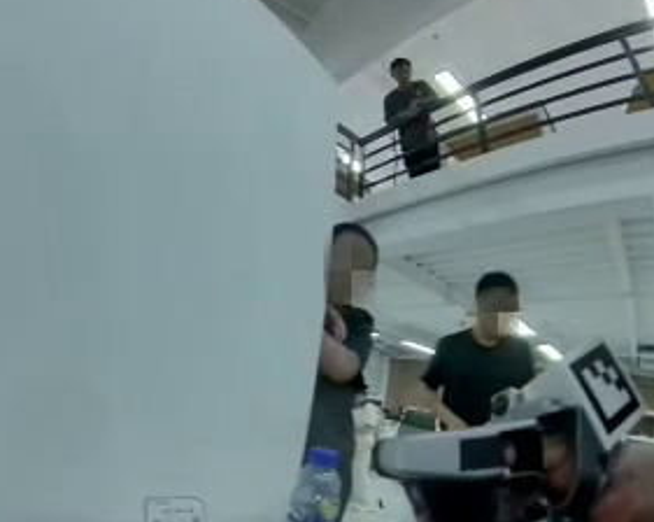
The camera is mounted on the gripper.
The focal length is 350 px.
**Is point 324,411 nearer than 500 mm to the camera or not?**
No

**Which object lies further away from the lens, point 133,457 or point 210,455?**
Point 210,455

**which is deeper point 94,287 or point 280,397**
Point 280,397

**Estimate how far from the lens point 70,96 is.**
594 mm

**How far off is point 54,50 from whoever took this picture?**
588 mm

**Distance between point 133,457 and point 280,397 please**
386 mm

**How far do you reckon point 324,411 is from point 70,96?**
1045 mm

